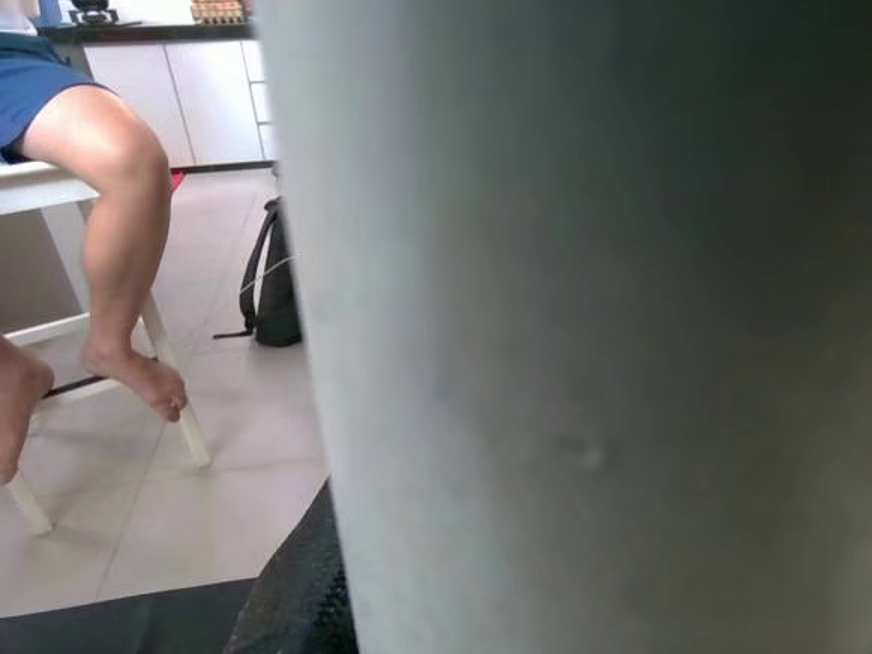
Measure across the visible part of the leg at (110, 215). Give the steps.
Physical span ≈ 53.3 cm
Edges: (72, 87), (173, 420)
Apparent span = sqrt((173 - 72)^2 + (420 - 87)^2) = 348 px
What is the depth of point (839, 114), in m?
0.040
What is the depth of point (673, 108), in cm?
4.1
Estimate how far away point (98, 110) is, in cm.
85.7
